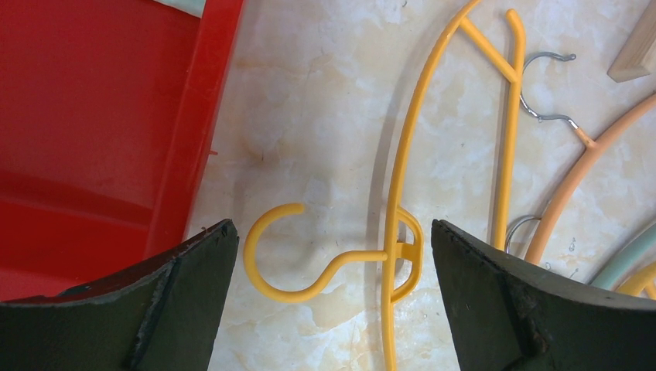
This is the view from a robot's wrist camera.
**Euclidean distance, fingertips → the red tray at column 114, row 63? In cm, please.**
16.5

